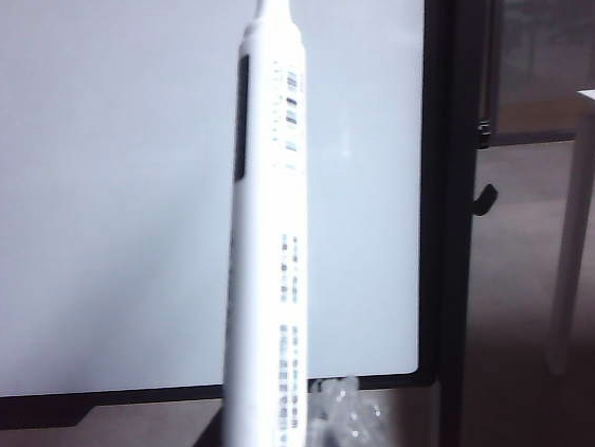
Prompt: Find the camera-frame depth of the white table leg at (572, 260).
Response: 120.6 centimeters

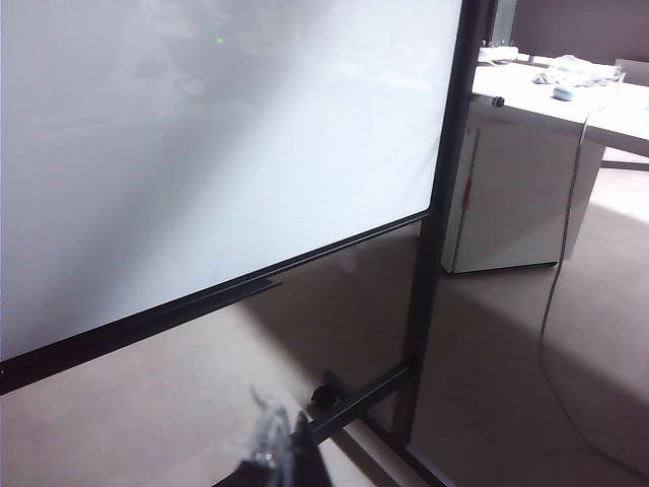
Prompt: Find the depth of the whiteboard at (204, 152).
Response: 45.4 centimeters

